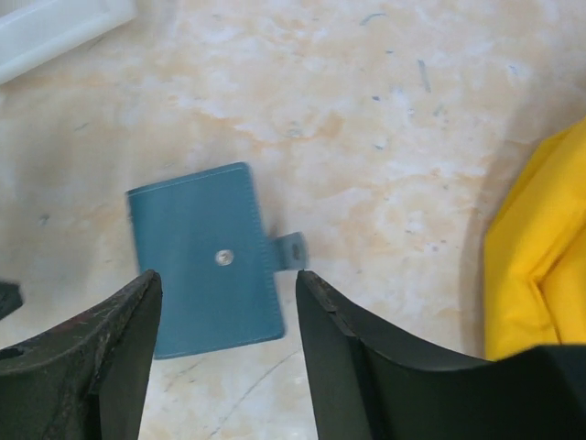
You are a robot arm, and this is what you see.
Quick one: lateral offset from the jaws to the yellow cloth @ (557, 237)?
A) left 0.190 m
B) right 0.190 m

B) right 0.190 m

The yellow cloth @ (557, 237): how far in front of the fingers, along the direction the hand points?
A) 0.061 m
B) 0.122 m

A) 0.061 m

